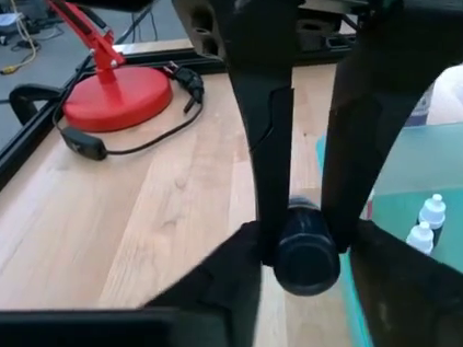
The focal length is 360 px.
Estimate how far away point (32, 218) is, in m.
0.340
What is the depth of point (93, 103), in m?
0.462
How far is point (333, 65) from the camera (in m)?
0.545
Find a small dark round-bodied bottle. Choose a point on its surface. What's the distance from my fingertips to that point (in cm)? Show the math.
Where the fingertips would meet: at (302, 229), depth ≈ 11.0 cm
Small dark round-bodied bottle: at (302, 230), depth ≈ 9.9 cm
Forward = object depth - fingertip depth = 9.9 - 11.0 = -1.1 cm
Right of the fingertips ≈ -0.1 cm
Down from the fingertips ≈ -0.2 cm
Distance = √(forward² + right² + down²) = √((-1.1)² + (-0.1)² + (-0.2)²) = 1.1 cm
